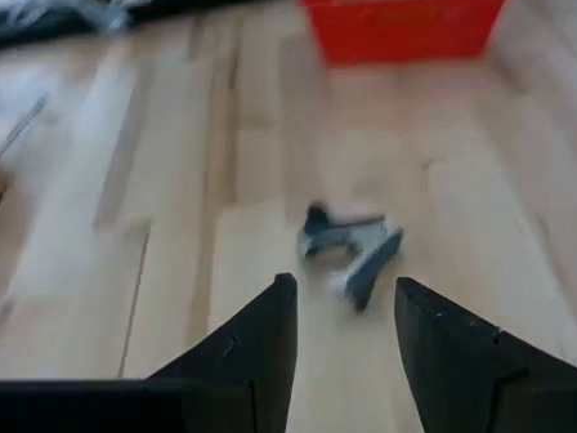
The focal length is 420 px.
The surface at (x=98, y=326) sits 0.240 metres from the camera.
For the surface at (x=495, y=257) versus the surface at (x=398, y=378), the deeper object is the surface at (x=495, y=257).
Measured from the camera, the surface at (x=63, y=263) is 0.273 metres away.
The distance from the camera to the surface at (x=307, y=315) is 0.223 metres.
